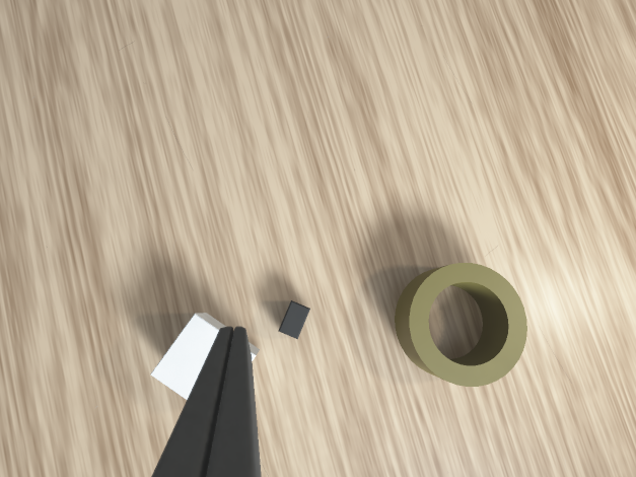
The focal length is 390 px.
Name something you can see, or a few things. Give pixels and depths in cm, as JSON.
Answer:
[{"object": "block", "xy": [294, 320], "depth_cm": 36.2}, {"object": "box", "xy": [190, 354], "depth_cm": 32.7}]

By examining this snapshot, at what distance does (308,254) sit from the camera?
40.2 cm

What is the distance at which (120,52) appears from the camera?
42.5 centimetres

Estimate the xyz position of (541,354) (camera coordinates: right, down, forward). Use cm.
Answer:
(23.4, 12.2, 40.3)

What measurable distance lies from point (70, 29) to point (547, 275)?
579mm

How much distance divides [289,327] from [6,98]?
375mm

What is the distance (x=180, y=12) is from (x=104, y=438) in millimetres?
447

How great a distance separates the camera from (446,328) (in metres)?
0.400

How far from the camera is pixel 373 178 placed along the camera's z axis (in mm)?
423

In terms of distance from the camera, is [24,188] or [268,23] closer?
[24,188]

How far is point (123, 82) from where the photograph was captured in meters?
0.419

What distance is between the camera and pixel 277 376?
37.8 centimetres

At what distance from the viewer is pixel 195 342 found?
0.329 m

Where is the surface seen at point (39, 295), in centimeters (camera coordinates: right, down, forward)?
(-26.9, 5.6, 37.4)

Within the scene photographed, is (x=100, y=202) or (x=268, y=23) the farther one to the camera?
(x=268, y=23)

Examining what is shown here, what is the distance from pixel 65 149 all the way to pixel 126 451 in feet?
0.994

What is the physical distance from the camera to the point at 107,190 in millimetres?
397
